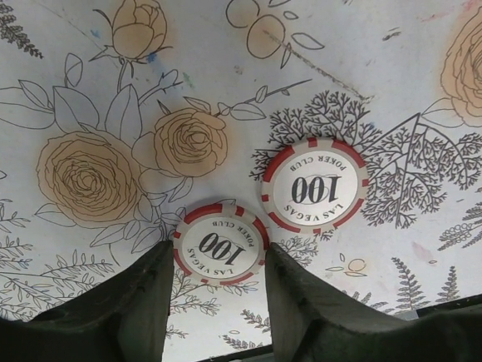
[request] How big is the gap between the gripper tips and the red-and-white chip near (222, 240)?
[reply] It measures 0.5 centimeters.
